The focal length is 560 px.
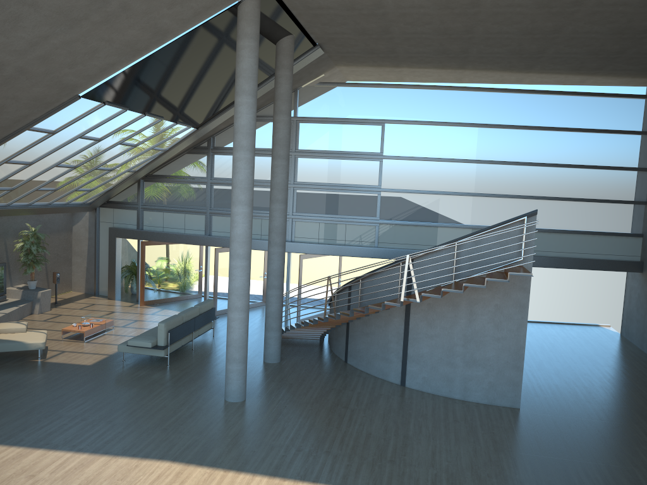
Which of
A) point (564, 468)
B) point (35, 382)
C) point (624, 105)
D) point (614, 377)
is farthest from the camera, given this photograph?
point (624, 105)

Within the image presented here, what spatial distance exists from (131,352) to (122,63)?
5793mm

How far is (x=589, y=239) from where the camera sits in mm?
15346

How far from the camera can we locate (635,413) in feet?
33.7

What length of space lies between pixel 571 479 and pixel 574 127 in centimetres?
1029

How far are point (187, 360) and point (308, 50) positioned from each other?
24.5 ft

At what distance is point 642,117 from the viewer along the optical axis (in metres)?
15.0

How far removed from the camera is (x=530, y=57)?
1318cm

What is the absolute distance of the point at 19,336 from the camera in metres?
11.7

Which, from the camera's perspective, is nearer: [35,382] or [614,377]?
[35,382]

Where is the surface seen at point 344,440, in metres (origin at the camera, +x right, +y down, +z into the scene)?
(0.31, 3.03, 8.58)

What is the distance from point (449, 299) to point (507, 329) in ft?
3.76

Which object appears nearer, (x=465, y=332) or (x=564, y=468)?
(x=564, y=468)

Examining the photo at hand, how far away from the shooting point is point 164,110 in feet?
40.8

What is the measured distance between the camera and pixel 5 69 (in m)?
8.10

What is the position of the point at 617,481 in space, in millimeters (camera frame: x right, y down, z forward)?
(4062, 3303, 7739)

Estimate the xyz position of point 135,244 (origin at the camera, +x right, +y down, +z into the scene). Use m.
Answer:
(-11.08, 0.09, 33.03)

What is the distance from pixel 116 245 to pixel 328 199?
22.7 ft

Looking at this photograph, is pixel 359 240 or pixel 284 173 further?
pixel 359 240

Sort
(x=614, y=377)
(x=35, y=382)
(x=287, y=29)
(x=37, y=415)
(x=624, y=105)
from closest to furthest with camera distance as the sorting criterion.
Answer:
(x=37, y=415) < (x=35, y=382) < (x=287, y=29) < (x=614, y=377) < (x=624, y=105)

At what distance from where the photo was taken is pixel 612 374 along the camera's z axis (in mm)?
12566

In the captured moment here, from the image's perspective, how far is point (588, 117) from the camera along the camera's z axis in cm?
1508

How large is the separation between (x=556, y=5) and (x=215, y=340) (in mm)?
10127
